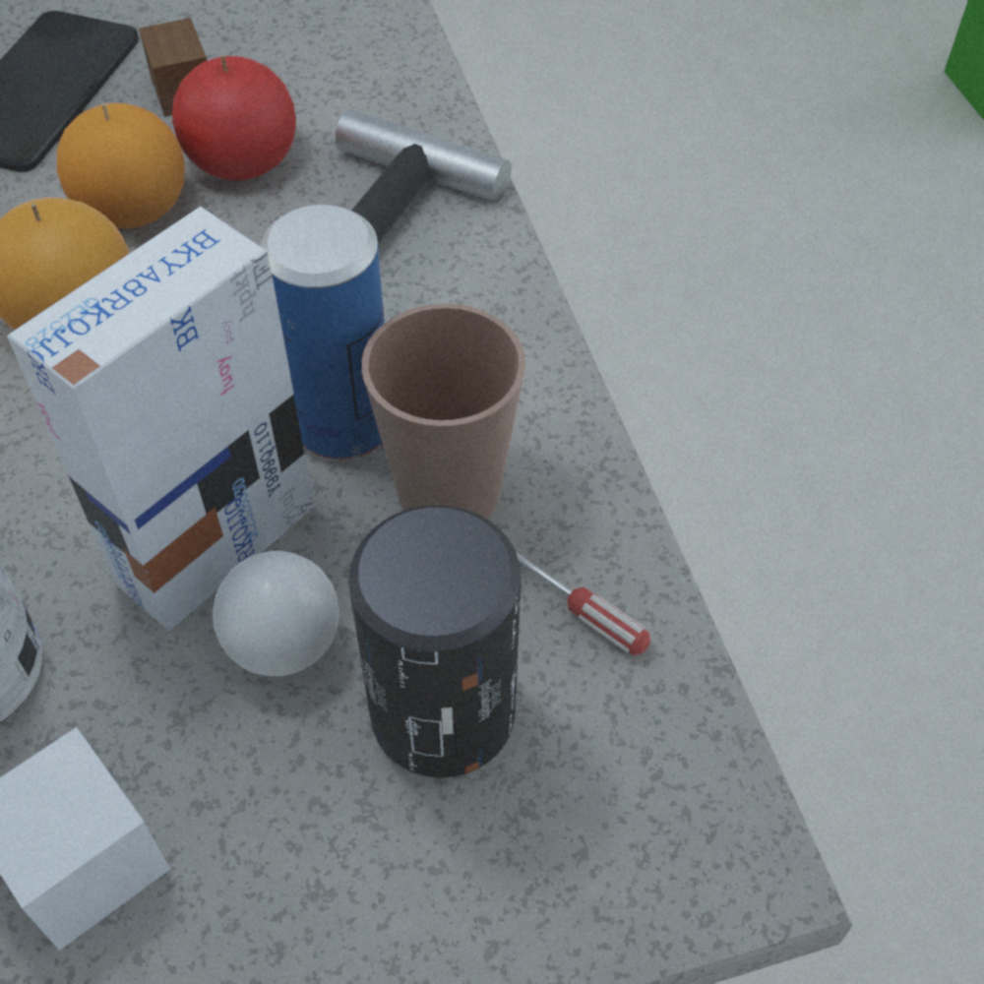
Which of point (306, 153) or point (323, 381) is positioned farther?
point (306, 153)

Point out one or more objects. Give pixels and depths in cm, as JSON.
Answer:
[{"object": "screwdriver", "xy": [599, 615], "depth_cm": 60.2}, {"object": "block", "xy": [170, 57], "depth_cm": 81.6}]

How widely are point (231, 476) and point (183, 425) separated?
0.176ft

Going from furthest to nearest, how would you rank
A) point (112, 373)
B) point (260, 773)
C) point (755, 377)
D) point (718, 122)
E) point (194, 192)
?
point (718, 122)
point (755, 377)
point (194, 192)
point (260, 773)
point (112, 373)

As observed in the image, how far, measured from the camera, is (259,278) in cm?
51.7

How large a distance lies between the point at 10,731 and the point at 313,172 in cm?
39.9

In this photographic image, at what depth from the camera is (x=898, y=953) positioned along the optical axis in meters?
1.26

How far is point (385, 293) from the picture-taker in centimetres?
74.5

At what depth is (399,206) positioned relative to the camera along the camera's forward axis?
2.510 feet

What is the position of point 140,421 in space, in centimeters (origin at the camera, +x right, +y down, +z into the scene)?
(-14.0, -2.8, 50.8)

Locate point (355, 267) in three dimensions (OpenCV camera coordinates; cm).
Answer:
(-6.1, -10.0, 57.0)

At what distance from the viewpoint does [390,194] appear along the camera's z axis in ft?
2.49

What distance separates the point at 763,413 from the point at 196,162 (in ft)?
3.42

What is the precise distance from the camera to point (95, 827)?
499mm

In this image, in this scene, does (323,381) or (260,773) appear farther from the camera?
(323,381)

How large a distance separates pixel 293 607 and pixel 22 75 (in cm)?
49.4

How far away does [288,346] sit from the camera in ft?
1.99

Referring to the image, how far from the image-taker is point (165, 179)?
0.74 m
